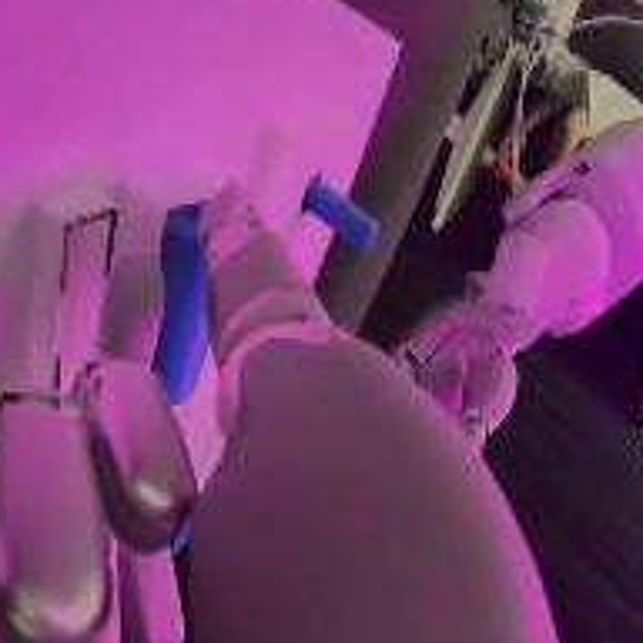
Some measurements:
Prompt: What's the front-to-back distance from pixel (353, 152) to pixel (510, 279), relative to the camera? Give it in millimetres. Number only.
Response: 72

Prompt: What's the front-to-back distance from pixel (21, 38) to pixel (534, 403), relative to the camera? Give it in millimetres. Number only.
Response: 1819

Prompt: What's the front-to-back distance from pixel (21, 279) to pixel (212, 175), relative to the camera? Give it in millimetres. Number only.
Response: 68

Prompt: What depth does the camera see pixel (537, 403) at? Give it in millimetres. Number only.
Response: 1919

